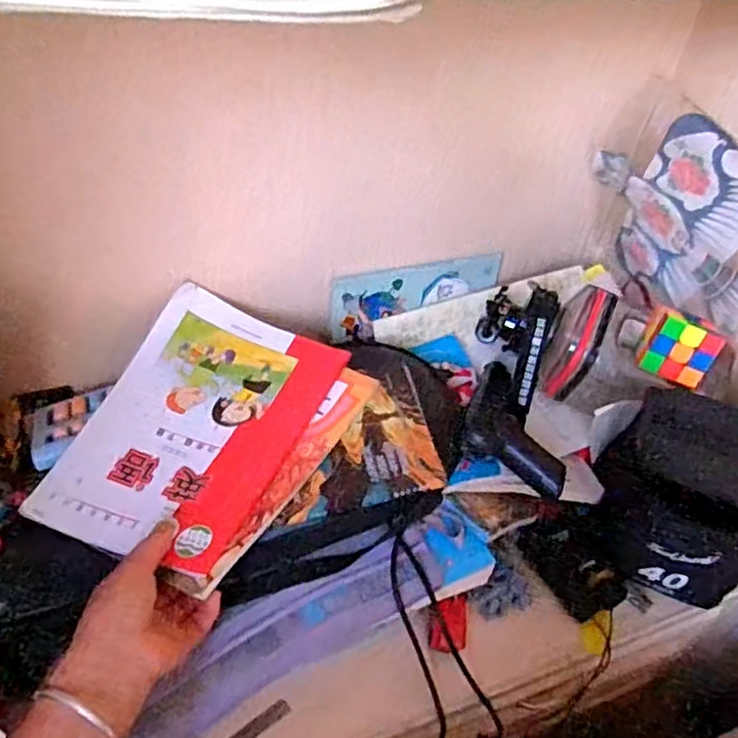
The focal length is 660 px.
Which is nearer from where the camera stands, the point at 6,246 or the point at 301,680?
the point at 301,680

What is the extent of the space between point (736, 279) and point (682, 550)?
250 mm

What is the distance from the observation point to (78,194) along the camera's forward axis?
579 millimetres

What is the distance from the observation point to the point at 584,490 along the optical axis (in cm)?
63.2

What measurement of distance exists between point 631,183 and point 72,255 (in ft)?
1.780

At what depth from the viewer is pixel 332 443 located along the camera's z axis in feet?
1.886

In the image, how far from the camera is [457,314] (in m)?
0.761

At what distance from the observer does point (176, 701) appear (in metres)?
0.488

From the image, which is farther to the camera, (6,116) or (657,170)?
(657,170)

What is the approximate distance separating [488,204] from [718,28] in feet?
0.871

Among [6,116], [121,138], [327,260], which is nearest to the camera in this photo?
[6,116]

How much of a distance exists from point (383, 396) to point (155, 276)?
25.7 cm

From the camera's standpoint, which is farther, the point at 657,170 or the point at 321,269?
the point at 321,269

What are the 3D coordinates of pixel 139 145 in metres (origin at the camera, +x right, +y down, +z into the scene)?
(-0.200, -0.194, 0.572)

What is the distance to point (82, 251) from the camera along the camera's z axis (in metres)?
0.615

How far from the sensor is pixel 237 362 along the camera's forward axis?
2.062ft

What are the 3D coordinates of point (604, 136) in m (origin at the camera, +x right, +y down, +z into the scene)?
(0.248, -0.245, 0.690)

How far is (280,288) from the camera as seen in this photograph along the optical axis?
67.9 centimetres

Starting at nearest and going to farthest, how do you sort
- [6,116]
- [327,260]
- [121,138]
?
1. [6,116]
2. [121,138]
3. [327,260]

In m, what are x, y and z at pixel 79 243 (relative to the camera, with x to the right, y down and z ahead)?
(-0.268, -0.116, 0.608)

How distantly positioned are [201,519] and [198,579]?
5.4 centimetres

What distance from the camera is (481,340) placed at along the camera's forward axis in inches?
29.31

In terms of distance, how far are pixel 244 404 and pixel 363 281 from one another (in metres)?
0.196
